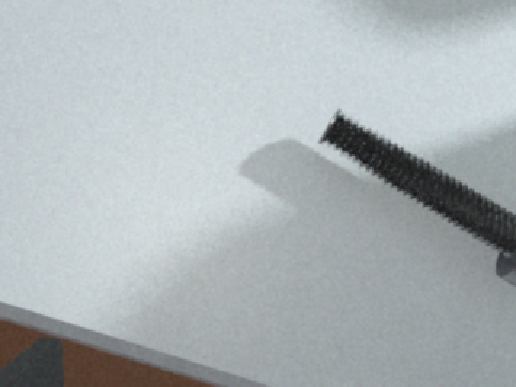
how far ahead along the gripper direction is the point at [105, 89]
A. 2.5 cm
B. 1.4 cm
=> A
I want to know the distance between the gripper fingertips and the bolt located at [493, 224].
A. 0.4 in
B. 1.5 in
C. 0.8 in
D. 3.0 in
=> B
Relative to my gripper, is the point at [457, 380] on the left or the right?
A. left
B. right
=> B
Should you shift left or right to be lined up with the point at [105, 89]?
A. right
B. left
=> B
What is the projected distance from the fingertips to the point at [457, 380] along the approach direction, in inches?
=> 0.6 in
